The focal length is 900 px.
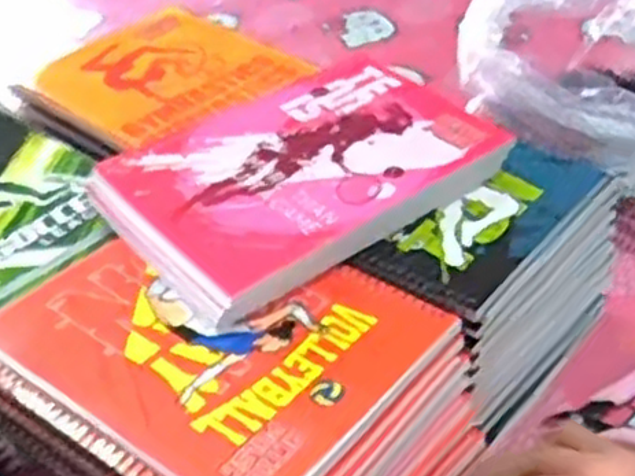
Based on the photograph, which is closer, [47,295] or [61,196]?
[47,295]

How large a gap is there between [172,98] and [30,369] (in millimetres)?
255

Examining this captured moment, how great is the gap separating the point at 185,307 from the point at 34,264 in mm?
103

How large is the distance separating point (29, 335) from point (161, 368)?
7.2cm

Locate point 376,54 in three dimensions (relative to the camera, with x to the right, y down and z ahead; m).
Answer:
(0.061, -0.186, 0.911)

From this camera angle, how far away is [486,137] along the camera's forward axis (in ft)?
1.74

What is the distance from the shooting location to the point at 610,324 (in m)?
0.58

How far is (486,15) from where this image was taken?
26.63 inches

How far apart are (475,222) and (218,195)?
0.14 metres

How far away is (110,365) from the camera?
0.45m

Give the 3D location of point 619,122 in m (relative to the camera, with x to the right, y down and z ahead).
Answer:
(0.226, -0.087, 0.650)

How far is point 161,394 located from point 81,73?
337mm

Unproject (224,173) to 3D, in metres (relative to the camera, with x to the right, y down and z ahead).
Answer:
(-0.052, -0.037, 0.530)

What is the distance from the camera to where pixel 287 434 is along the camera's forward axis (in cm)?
40.3

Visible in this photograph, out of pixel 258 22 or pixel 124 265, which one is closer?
pixel 124 265

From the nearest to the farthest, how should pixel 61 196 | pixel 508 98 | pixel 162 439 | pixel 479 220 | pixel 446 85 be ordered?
pixel 162 439, pixel 479 220, pixel 61 196, pixel 508 98, pixel 446 85

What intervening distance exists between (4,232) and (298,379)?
0.719 feet

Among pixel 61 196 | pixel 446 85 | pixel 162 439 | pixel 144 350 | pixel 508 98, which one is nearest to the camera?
pixel 162 439

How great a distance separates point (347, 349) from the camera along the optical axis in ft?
1.45

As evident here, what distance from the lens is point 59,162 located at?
0.60 m

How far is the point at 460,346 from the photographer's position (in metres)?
0.45

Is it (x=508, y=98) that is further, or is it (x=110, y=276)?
(x=508, y=98)

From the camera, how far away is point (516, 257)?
18.77 inches
